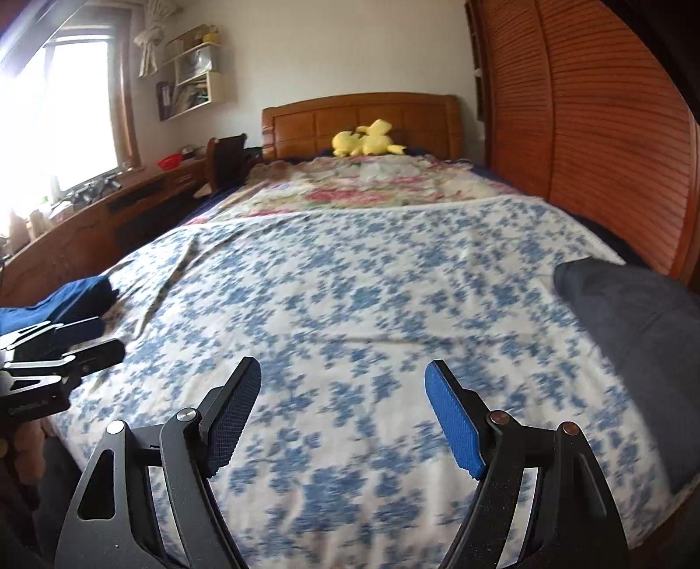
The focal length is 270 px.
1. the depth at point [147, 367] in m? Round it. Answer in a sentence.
Point [147, 367] appears at a camera distance of 0.31 m.
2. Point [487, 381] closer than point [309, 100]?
yes
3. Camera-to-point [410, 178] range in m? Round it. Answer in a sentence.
Seen from the camera, point [410, 178] lies at a depth of 1.21 m.
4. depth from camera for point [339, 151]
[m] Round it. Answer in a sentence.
The camera is separated from point [339, 151] by 1.55 m.
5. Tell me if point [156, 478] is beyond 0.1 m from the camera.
yes
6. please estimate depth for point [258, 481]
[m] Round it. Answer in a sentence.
Seen from the camera, point [258, 481] lies at a depth of 0.18 m.
